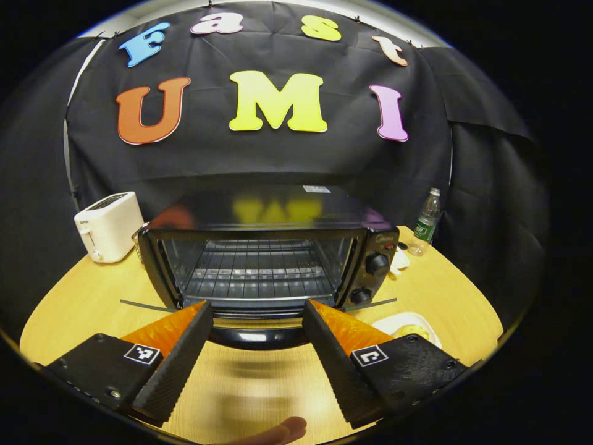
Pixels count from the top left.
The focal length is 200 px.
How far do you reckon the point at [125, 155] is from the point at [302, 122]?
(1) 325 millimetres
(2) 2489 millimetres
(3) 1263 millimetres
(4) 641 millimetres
4
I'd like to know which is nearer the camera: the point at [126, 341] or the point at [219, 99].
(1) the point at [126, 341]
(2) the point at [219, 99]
1
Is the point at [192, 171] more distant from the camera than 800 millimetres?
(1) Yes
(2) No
2
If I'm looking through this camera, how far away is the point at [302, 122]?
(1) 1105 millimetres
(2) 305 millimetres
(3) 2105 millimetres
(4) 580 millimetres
4
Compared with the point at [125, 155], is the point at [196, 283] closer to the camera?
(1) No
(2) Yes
2
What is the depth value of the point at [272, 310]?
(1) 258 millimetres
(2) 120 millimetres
1
